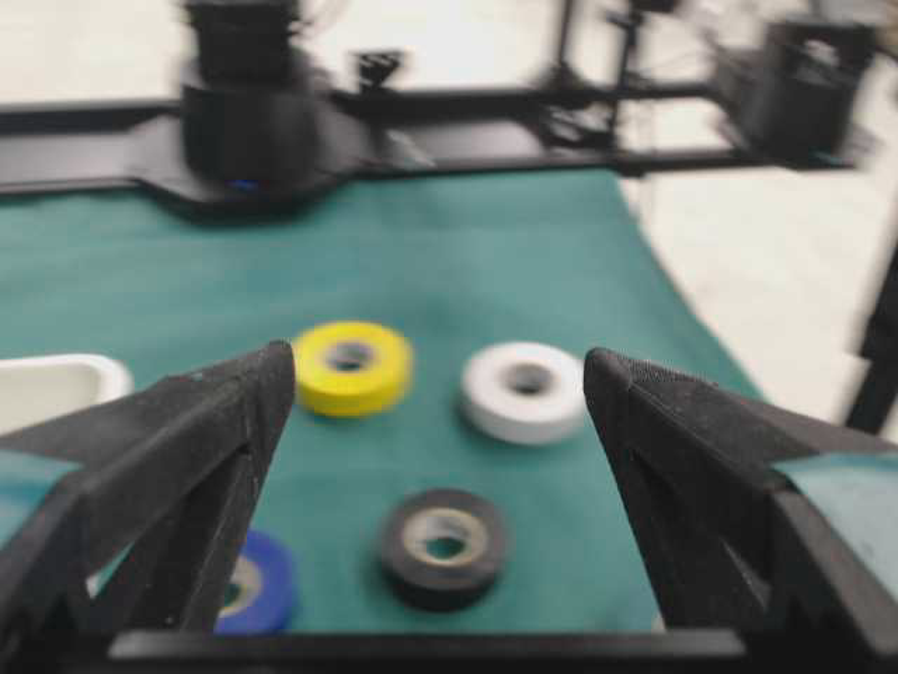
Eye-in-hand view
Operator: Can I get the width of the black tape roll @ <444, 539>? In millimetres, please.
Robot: about 65 mm
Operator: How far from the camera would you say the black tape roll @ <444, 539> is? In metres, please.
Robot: about 0.48 m
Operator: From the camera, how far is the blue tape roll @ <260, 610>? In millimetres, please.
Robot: about 421 mm
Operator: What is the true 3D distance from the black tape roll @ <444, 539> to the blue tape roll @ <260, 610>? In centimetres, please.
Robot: about 11 cm
